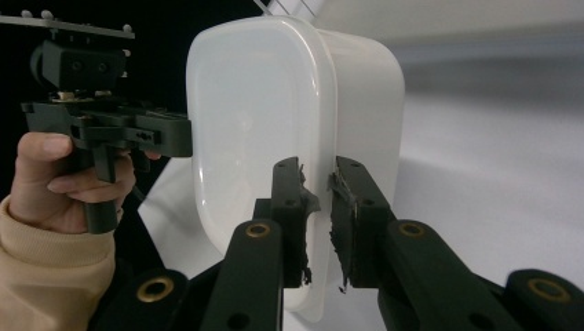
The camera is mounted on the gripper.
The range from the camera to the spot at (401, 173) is 20 cm.
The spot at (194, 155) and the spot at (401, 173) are 14 cm apart.
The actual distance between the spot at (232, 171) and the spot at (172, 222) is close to 23 cm.
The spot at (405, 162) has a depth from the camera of 20 cm.
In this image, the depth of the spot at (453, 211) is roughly 17 cm.
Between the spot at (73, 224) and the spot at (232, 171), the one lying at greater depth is the spot at (73, 224).
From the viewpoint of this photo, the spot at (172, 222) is 37 cm away.
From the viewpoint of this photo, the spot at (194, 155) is 20 cm away.
